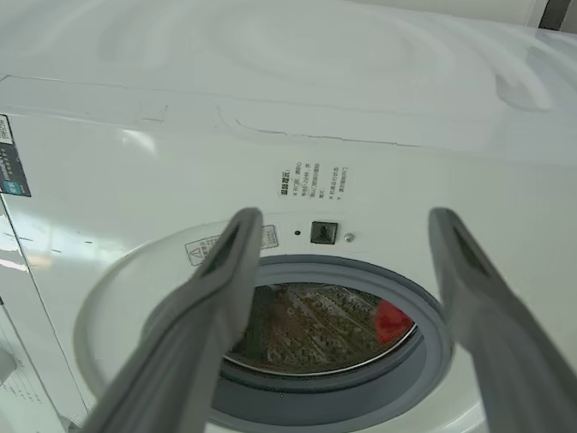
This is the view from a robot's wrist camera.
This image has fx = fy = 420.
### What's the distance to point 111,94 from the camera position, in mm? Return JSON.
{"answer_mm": 317}

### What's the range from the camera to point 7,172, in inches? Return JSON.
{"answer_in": 12.7}

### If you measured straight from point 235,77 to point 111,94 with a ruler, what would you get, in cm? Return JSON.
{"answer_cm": 10.0}

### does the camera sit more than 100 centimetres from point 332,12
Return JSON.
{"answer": false}

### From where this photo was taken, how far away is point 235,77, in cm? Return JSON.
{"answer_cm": 36.7}

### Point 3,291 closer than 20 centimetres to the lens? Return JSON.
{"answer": false}

